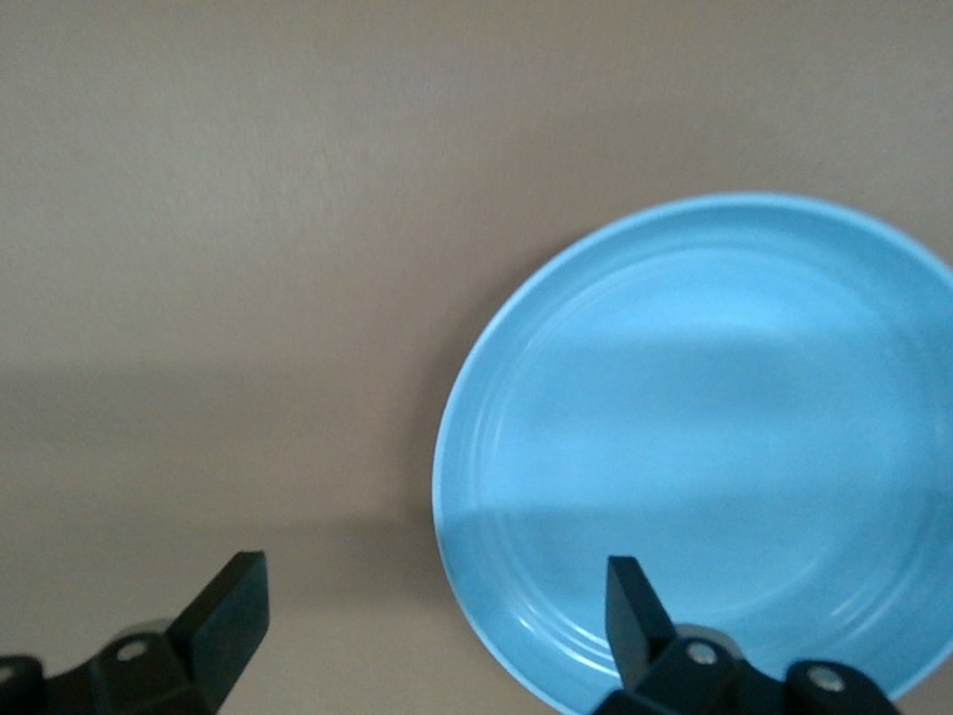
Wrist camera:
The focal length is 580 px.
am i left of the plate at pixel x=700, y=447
Yep
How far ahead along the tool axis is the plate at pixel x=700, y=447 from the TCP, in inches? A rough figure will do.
2
